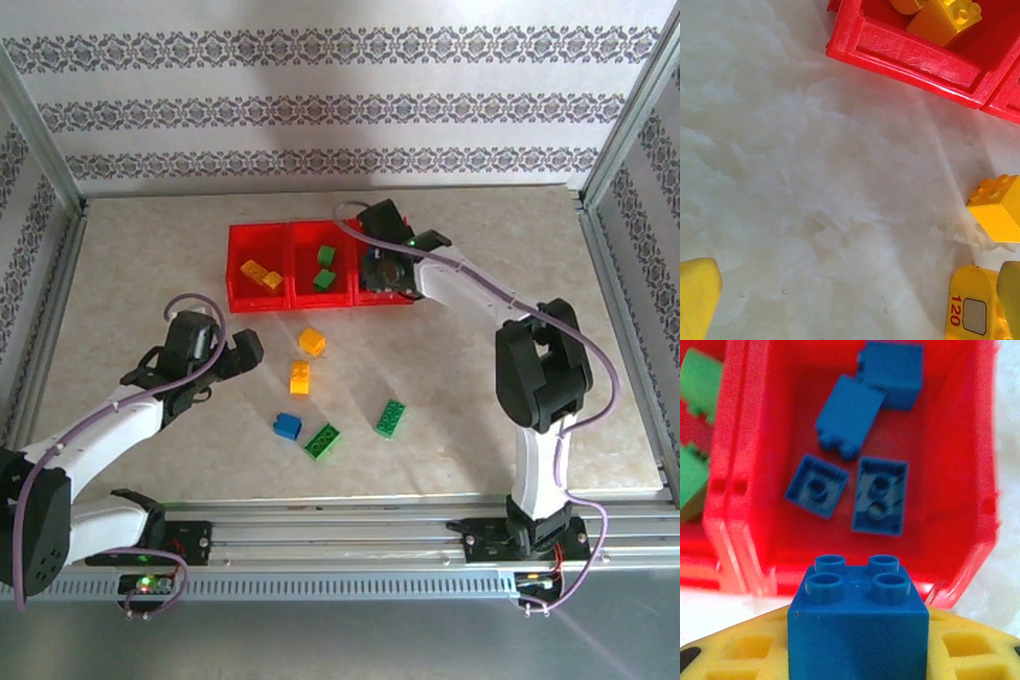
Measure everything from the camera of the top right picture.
Query: Distance from the end of the fingers to the yellow brick at pixel (1007, 207), please. Report lengths in centimeters. Round it.
Result: 14 centimetres.
